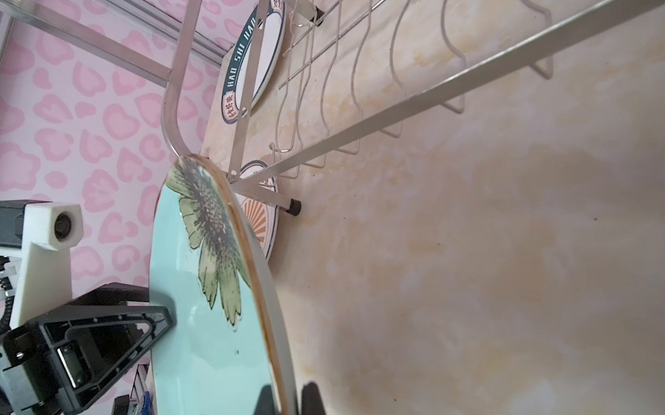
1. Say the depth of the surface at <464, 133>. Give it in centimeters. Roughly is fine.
22 centimeters
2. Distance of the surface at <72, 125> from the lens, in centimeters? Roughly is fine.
58 centimeters
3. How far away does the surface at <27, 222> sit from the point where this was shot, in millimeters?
185 millimeters
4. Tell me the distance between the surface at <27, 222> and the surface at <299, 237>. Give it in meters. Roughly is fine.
0.22 meters
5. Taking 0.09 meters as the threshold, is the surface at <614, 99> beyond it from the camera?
yes
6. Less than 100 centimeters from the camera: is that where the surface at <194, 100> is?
yes
